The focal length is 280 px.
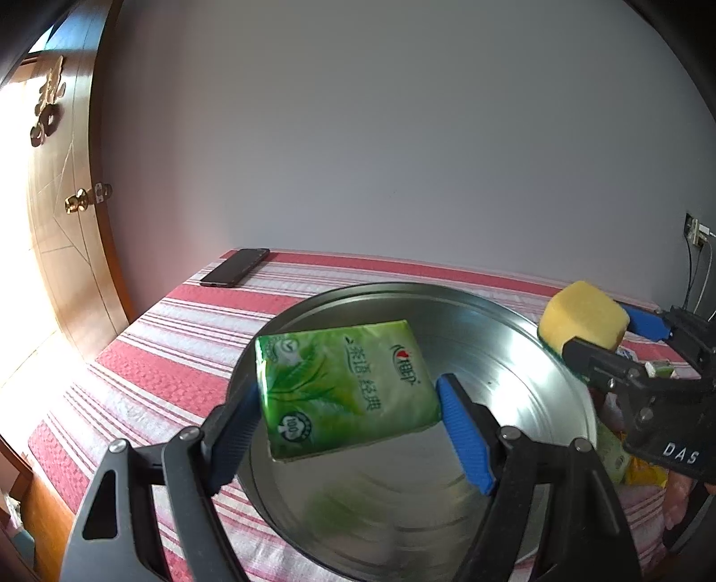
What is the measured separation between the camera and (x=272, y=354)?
0.340 ft

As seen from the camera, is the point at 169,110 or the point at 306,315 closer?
the point at 306,315

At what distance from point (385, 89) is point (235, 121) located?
305mm

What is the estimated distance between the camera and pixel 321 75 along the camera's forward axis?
0.37 m

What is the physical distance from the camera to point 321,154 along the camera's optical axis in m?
0.45

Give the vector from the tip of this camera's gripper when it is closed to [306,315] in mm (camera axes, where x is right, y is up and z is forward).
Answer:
(-38, 26, 111)

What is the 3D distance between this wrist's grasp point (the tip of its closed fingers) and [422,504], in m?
0.11

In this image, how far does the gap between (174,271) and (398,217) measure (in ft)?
2.01

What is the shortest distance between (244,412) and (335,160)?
0.48 m

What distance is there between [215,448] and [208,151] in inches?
24.39

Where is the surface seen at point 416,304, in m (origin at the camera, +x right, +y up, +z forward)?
(0.068, 0.001, 0.273)

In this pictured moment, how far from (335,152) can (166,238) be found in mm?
508

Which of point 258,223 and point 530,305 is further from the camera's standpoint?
point 258,223

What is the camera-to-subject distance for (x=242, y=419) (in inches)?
3.35

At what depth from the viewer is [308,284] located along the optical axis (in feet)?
1.38

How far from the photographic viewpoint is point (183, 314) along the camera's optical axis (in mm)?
342

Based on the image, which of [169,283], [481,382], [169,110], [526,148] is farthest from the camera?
[169,283]

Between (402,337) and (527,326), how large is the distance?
0.560ft

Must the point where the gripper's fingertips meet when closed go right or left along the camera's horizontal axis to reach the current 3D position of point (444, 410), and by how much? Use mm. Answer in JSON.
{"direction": "right", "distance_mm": 39}

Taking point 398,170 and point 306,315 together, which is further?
point 398,170

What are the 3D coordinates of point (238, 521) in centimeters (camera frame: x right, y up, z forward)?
(-7.4, -14.2, 12.8)

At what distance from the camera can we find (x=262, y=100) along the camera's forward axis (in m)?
0.41

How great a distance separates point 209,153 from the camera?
0.48 metres

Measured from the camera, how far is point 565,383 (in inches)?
6.48

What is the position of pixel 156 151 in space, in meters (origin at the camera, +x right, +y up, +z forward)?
(-0.487, 0.388, 0.481)

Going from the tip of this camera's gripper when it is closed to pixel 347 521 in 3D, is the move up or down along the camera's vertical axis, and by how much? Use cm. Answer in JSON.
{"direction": "down", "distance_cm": 10.0}

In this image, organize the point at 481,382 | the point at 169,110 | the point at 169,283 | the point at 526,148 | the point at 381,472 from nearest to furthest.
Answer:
the point at 381,472
the point at 481,382
the point at 526,148
the point at 169,110
the point at 169,283
